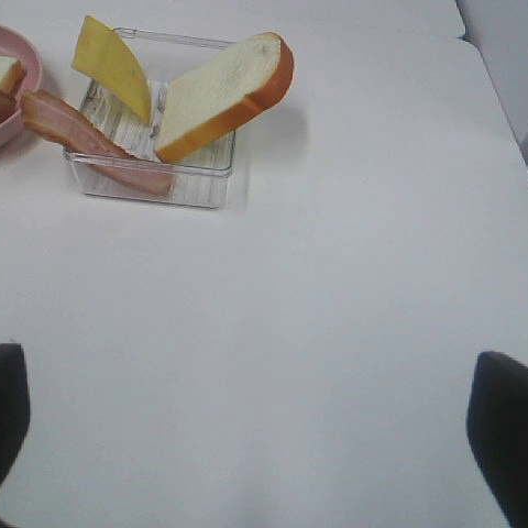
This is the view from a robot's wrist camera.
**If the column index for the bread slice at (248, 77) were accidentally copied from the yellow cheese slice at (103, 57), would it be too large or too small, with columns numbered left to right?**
Too small.

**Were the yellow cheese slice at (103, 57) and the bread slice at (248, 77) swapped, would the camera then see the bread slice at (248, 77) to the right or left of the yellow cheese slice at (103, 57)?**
Left.

